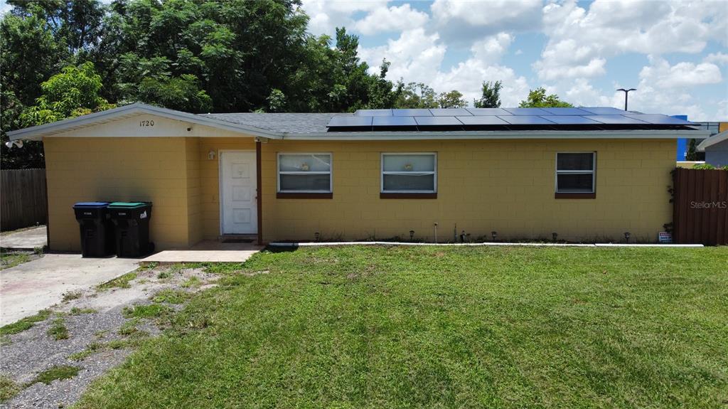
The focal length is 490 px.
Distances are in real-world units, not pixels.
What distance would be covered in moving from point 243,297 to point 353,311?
167cm

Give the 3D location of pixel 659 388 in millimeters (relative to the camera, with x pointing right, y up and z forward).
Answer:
(2418, -1502, 3988)

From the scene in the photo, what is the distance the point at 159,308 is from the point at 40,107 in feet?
46.5

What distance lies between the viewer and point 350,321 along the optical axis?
5.52 metres

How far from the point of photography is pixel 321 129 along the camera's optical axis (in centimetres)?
1123

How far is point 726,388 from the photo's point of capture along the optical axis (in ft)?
13.0

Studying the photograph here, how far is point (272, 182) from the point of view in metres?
11.1

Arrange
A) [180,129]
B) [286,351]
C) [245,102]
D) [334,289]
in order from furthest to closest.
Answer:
[245,102] > [180,129] > [334,289] > [286,351]

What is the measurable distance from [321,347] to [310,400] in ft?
3.14

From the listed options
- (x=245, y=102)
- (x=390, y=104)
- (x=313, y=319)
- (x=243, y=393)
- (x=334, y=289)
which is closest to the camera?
(x=243, y=393)

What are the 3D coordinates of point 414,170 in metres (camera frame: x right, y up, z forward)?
(1.17, 0.78, 11.20)

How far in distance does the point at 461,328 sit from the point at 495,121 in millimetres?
7071

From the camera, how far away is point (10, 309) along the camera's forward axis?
6.34 meters

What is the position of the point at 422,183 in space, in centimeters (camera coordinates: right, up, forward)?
(135, 49, 1121)

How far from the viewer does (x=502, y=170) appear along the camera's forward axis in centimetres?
1097

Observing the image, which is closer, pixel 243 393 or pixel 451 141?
pixel 243 393

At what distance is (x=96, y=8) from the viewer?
2642 cm

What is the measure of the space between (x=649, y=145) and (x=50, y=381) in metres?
11.6

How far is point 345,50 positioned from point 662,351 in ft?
99.2

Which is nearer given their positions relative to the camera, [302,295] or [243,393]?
[243,393]

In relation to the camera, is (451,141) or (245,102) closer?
(451,141)

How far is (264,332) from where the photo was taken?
5199mm

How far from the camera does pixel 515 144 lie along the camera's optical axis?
1092 cm
